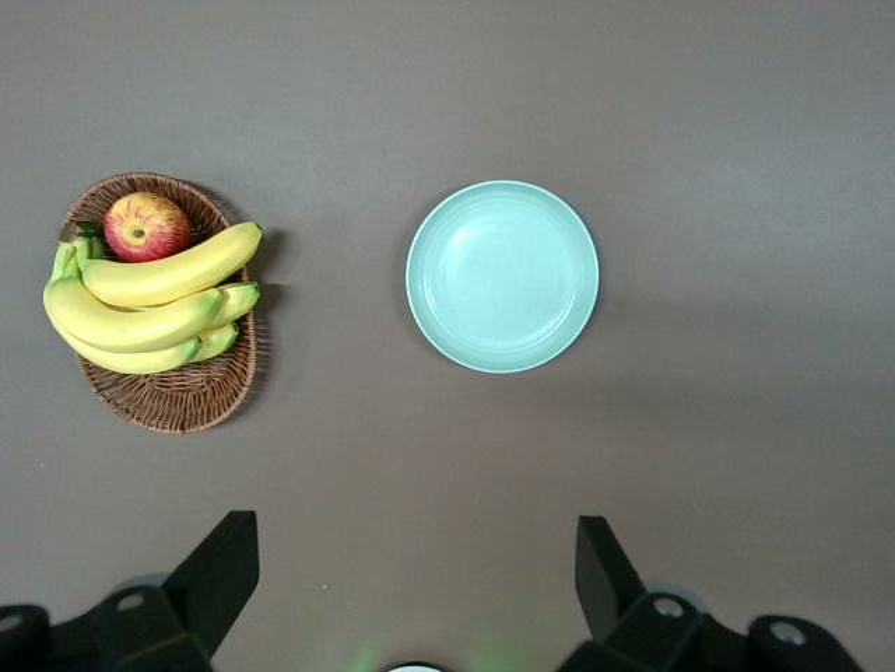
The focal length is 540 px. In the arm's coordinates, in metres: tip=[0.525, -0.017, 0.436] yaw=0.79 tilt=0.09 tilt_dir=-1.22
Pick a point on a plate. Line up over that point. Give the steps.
Plate: at (501, 259)
Going straight down, the gripper lands at: (457, 333)
Error right in the image ~ 0.048 m
Error up in the image ~ 0.078 m
Image right, in the arm's axes = (cos(yaw), sin(yaw)) = (cos(0.79), sin(0.79)) = (0.704, 0.710)
Image up, in the arm's axes = (-sin(yaw), cos(yaw)) = (-0.710, 0.704)
Move = error right * image right + error up * image up = 0.048 * (0.704, 0.710) + 0.078 * (-0.710, 0.704) = (-0.022, 0.089) m
Goal = tip + move = (0.525, -0.017) + (-0.022, 0.089) = (0.503, 0.072) m
Distance to move = sqrt((-0.022)**2 + 0.089**2) = 0.092 m
Already lined up (within 0.02 m)? 0.092 >= 0.02, so no
